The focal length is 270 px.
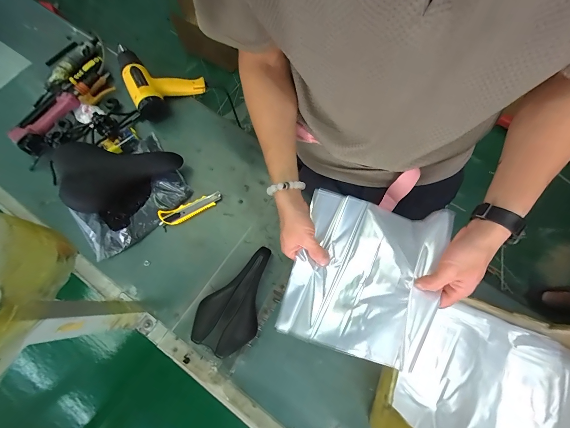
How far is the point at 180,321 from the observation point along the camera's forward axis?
0.604m

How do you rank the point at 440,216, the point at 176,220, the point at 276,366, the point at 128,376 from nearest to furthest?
the point at 440,216, the point at 276,366, the point at 176,220, the point at 128,376

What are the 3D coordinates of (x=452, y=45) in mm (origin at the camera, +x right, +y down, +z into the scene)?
(157, -158, 259)

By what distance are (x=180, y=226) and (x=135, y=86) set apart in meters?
0.404

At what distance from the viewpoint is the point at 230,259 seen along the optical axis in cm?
65.5

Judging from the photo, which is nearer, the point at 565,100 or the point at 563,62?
the point at 563,62

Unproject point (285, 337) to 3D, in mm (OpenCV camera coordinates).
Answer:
(0, 264, 590)

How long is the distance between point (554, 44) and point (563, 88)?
0.409 feet

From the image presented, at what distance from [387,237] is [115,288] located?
0.616 metres

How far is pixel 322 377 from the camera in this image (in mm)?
571

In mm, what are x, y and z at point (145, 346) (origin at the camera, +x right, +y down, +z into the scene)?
(-440, 419, 869)

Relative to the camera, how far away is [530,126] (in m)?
0.356

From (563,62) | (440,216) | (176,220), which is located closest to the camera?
(563,62)

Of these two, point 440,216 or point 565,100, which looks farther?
point 440,216

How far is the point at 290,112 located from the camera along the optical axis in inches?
18.00

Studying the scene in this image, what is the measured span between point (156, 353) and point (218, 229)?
19.93 inches

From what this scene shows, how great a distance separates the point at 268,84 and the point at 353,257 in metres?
0.309

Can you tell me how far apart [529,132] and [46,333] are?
692 millimetres

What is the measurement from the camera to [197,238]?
0.675m

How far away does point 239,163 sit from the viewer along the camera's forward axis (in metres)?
0.734

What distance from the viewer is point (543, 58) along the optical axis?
26.0cm

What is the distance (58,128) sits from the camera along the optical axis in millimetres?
718

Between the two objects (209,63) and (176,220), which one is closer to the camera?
(176,220)
